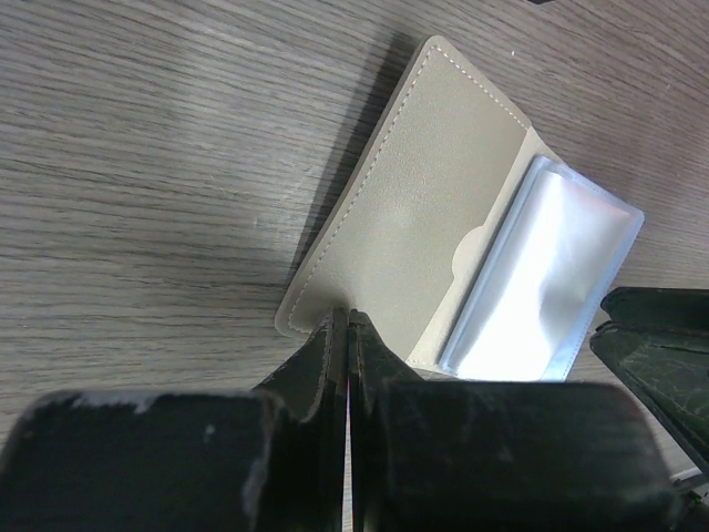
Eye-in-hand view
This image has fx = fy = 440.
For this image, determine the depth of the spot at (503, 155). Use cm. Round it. 16 centimeters
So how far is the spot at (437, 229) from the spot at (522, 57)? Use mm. 73 millimeters
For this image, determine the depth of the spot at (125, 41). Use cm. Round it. 10 centimeters
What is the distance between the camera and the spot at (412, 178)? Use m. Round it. 0.14 meters
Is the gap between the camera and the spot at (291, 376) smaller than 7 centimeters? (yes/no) no
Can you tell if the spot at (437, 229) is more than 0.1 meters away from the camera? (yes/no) yes
